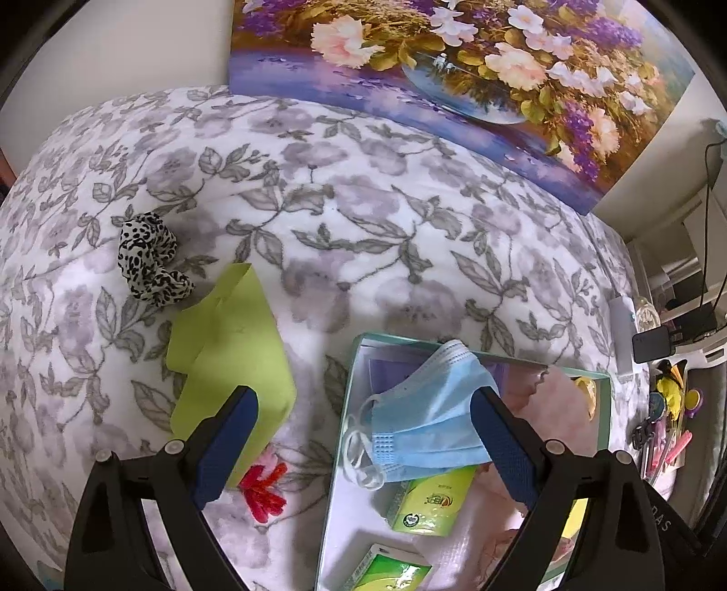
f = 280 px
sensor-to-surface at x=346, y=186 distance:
23.5 centimeters.
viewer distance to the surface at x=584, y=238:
32.9 centimeters.
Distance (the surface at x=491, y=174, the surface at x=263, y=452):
39.0 centimeters.
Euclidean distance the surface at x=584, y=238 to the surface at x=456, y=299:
30.5 centimeters.
